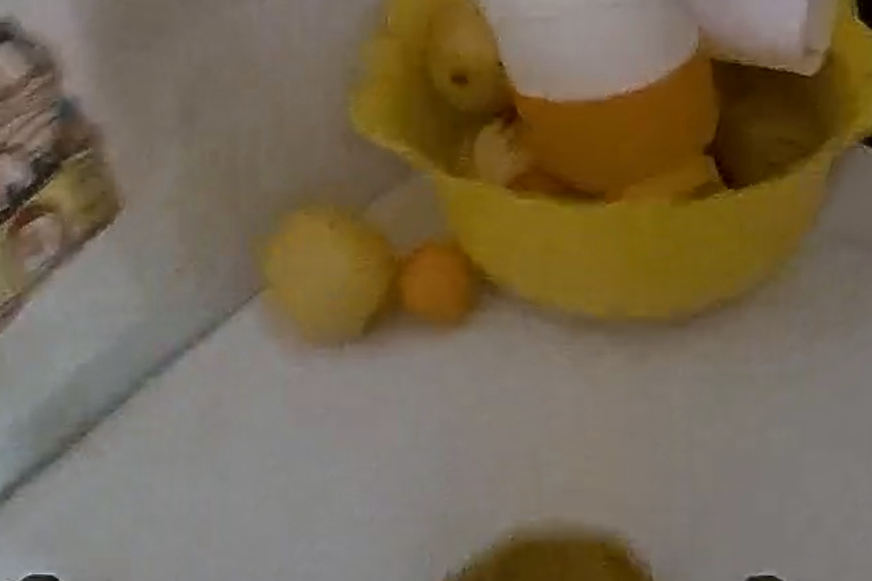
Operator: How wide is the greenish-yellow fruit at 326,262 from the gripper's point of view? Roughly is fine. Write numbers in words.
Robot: six centimetres
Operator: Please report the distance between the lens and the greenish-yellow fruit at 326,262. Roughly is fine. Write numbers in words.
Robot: forty-two centimetres
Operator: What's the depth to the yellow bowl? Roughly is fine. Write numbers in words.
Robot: thirty-six centimetres
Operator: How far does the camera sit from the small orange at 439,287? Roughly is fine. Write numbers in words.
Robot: forty-two centimetres
